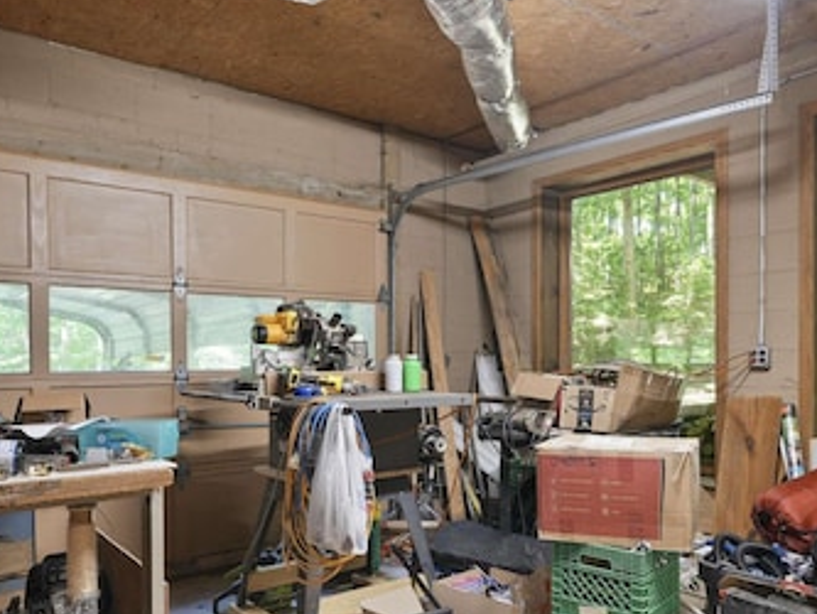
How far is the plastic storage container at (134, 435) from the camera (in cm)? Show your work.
Opposite edges: (76, 437), (180, 437)
Real size ≈ 32.9 cm
Size in the image = 180 - 76 = 104 px
Focal length ≈ 650 px
Depth = focal length · real size / size in the image = 650 · 32.9 / 104 = 205.6 cm
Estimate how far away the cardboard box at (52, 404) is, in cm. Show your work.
Opposite edges: (16, 405), (90, 405)
Real size ≈ 32.6 cm
Size in the image = 90 - 16 = 74 px
Depth = focal length · real size / size in the image = 650 · 32.6 / 74 = 286.4 cm
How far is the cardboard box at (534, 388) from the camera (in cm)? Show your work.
Opposite edges: (511, 384), (560, 389)
Real size ≈ 32.4 cm
Size in the image = √((560 - 511)² + (389 - 384)²) = 49 px
Depth = focal length · real size / size in the image = 650 · 32.4 / 49 = 429.8 cm
